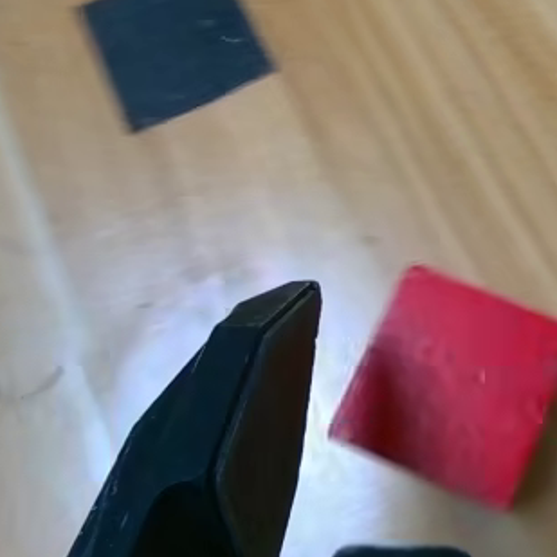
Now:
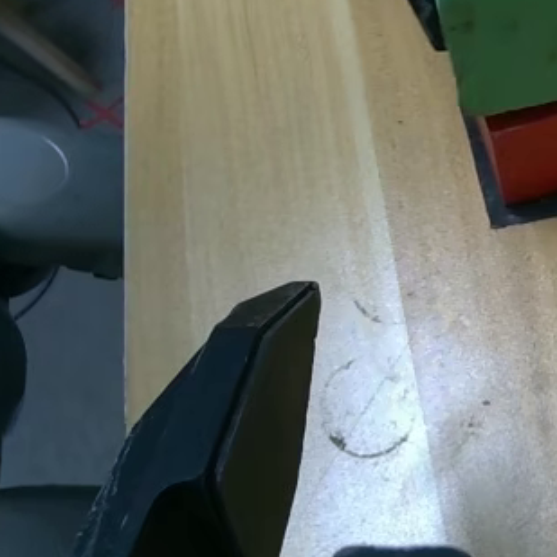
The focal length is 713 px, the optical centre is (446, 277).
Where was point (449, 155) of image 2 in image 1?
[67, 70]
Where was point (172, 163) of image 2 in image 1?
out of view
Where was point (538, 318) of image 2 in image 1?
[181, 215]
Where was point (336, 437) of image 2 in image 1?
out of view
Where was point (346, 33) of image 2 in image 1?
out of view
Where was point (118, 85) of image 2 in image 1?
out of view
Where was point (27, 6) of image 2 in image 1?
out of view
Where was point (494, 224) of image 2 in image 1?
[124, 131]
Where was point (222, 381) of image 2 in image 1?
on the gripper
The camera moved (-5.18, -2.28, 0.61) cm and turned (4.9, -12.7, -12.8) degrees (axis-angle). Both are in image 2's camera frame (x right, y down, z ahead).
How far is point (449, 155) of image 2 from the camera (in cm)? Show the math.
Match in image 1: (67, 70)
Lens distortion: small
Corrected for the turn = (67, 70) rotated by (-4.9, 12.7, 12.8) degrees = (298, 94)
Shift in x = 298 − 449 = -151 px
Pixels from centre = 298 − 446 = -148 px
Depth = (focal length × move right − pixels from centre × move ahead) / shift = (713 × (-5.18) − (-148) × 0.61) / (-151) = (-3693.34 − (-90.28)) / (-151) = -3603.06 / (-151) = 23.9 cm
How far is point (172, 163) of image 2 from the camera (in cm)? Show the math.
Match in image 1: out of view, so can't triangulate
Depth by eye ≈ 24.9 cm
